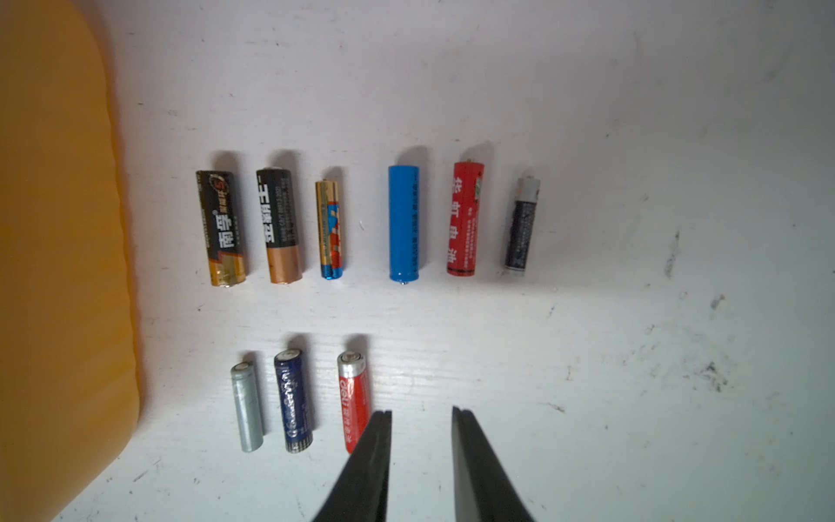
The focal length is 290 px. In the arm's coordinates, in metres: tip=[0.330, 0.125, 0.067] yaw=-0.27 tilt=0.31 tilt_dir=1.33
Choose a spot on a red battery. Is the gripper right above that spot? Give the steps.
Red battery: pixel (353, 403)
Going straight down, the gripper lands at: (419, 347)
Error right in the image ≈ -0.031 m
Error up in the image ≈ -0.021 m
Image right, in the arm's axes = (cos(yaw), sin(yaw)) = (cos(-0.27), sin(-0.27)) = (0.964, -0.267)
Image up, in the arm's axes = (-sin(yaw), cos(yaw)) = (0.267, 0.964)
Move = error right × image right + error up × image up = -0.031 × (0.964, -0.267) + (-0.021) × (0.267, 0.964) = (-0.035, -0.012) m
Goal = tip + move = (0.330, 0.125) + (-0.035, -0.012) = (0.295, 0.113) m
Length of the move = √((-0.035)² + (-0.012)²) = 0.037 m
Lined up (within 0.02 m)? 0.037 ≥ 0.02, so no
